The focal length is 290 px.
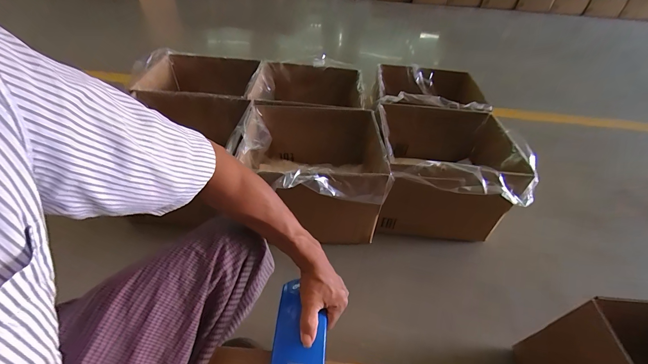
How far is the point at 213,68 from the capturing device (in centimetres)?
115.2

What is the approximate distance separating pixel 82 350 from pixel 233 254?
194 mm

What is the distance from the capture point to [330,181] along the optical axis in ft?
2.412

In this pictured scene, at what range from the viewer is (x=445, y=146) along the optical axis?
3.572ft

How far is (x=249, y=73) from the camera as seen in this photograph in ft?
3.595

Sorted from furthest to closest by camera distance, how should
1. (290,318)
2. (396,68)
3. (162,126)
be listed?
(396,68)
(290,318)
(162,126)

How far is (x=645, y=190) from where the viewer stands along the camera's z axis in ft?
3.662

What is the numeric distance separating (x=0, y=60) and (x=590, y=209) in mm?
1434

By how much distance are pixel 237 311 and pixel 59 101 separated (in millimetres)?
415

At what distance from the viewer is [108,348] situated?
1.124ft

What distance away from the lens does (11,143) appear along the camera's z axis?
18.4cm

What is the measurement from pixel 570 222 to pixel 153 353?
1223 mm

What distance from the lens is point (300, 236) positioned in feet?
1.451

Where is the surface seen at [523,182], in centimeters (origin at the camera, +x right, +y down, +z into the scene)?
(51.9, 0.1, 74.8)

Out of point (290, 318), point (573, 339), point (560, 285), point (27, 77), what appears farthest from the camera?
point (560, 285)

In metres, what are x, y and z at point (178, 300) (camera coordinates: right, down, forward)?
(-0.197, 0.161, 0.390)

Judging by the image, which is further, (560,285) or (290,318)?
(560,285)

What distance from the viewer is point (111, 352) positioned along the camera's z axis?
343mm

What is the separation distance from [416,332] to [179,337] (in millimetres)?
595

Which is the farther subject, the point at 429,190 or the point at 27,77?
the point at 429,190

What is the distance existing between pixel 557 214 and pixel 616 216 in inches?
9.34

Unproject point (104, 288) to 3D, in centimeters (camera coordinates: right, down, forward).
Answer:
(-28.1, 13.6, 36.7)

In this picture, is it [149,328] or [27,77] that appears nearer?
[27,77]
